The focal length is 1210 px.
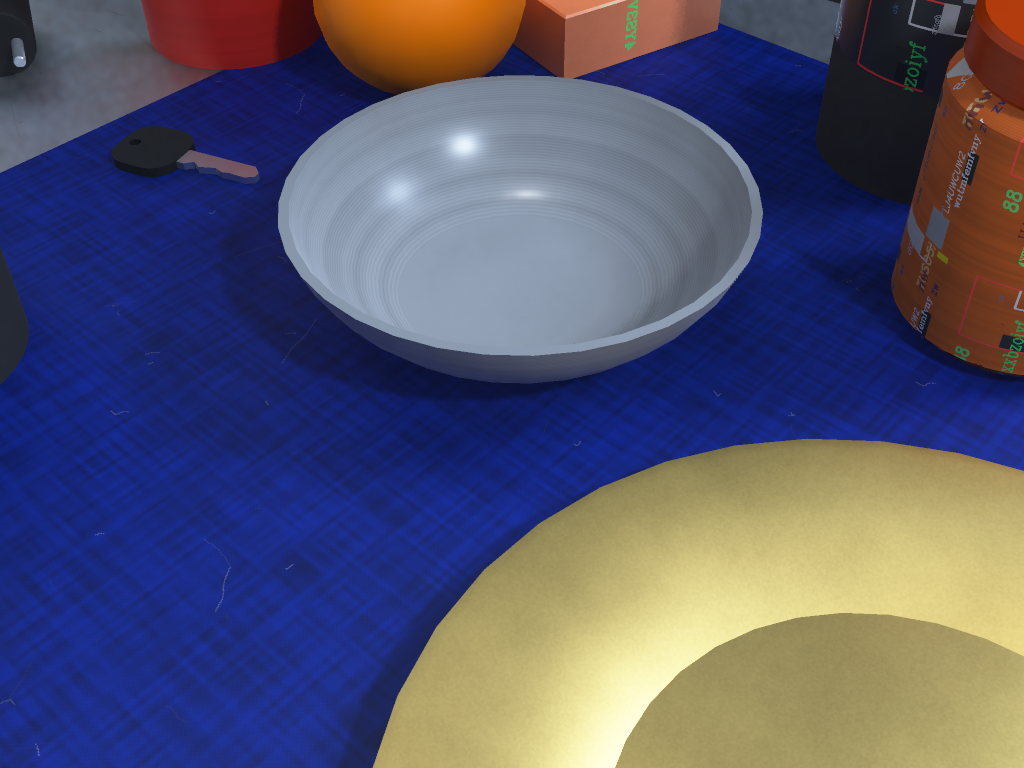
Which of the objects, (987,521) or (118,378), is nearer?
(987,521)

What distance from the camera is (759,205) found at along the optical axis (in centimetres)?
33.7

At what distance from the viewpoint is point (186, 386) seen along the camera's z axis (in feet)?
1.11

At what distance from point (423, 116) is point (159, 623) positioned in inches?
7.23

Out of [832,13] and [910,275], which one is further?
[832,13]

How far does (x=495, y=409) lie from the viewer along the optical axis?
33.1 centimetres

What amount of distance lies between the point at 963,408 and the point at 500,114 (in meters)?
0.17

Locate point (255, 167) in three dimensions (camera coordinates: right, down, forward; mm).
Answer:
(-88, -74, 413)

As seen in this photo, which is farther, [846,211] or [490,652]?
[846,211]

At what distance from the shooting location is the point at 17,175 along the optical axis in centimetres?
41.6

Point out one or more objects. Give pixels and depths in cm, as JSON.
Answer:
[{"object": "bowl", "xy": [520, 225], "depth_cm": 38.6}]

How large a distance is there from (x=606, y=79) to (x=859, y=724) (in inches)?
11.09

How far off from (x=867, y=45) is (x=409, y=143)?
147 millimetres

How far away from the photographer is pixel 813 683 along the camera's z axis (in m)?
0.26

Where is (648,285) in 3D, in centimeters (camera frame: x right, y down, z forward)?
(4.1, -2.9, 36.1)

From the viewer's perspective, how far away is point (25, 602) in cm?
28.5

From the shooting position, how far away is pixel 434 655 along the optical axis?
25.7cm

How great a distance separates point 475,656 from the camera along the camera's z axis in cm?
25.8
